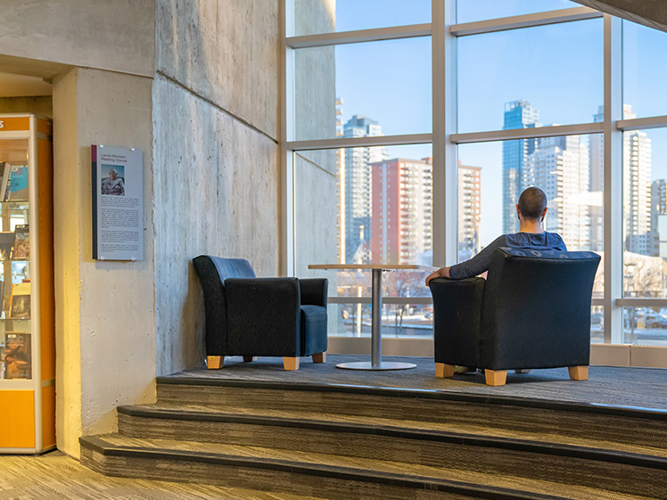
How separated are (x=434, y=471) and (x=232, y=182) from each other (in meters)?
3.29

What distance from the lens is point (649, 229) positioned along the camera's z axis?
6436 millimetres

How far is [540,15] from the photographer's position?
670 centimetres

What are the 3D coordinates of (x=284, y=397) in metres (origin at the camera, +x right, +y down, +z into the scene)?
(-0.30, 0.92, 4.91)

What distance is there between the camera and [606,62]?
21.3ft

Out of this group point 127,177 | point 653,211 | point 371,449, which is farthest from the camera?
point 653,211

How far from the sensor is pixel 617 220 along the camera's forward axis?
6522 millimetres

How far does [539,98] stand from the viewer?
6796 millimetres

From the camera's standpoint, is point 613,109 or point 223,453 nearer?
point 223,453

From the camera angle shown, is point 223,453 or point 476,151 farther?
point 476,151

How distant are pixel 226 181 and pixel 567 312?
2.96m

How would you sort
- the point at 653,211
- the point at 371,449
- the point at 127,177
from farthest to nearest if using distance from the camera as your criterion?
1. the point at 653,211
2. the point at 127,177
3. the point at 371,449

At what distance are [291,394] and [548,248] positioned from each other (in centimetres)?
186

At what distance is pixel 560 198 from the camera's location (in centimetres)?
675

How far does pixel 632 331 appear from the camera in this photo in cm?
645

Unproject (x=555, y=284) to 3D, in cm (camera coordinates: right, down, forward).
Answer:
(136, 21, 474)

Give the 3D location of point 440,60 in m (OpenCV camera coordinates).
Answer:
(0.97, -1.72, 7.05)

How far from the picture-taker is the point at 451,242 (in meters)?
7.09

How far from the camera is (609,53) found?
6488 millimetres

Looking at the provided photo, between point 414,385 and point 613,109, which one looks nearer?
point 414,385

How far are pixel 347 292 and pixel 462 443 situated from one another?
11.7 feet

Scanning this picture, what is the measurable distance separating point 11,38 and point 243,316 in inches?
92.7

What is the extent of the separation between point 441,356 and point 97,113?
8.94 feet
